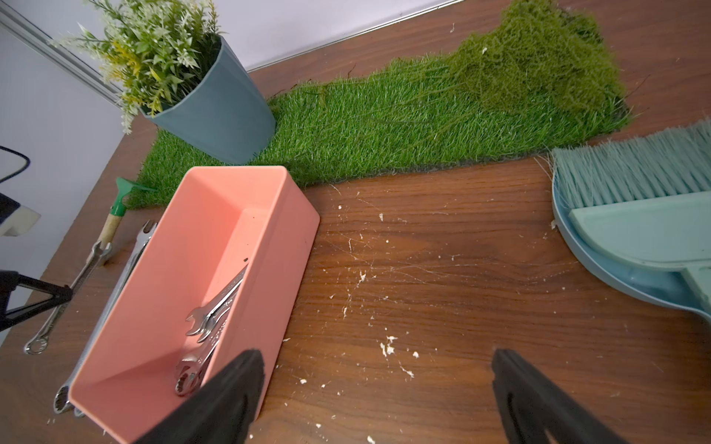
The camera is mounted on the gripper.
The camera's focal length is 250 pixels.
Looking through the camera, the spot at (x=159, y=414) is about 23.3 centimetres away.
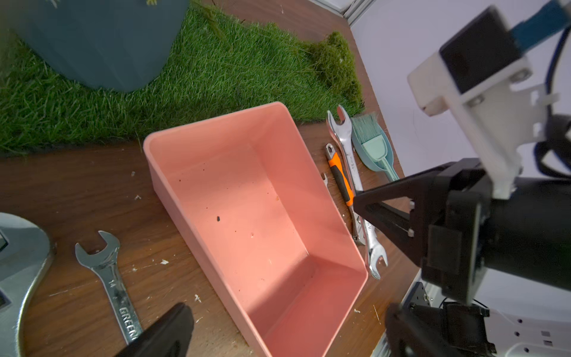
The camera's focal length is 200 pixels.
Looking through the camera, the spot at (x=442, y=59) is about 11.9 centimetres away.
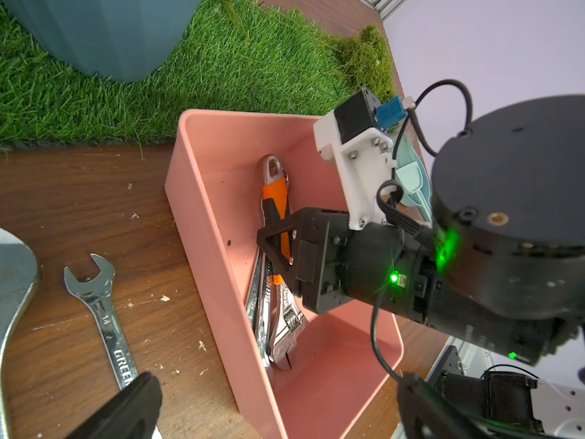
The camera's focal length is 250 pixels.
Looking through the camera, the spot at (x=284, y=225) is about 20.9 centimetres away.
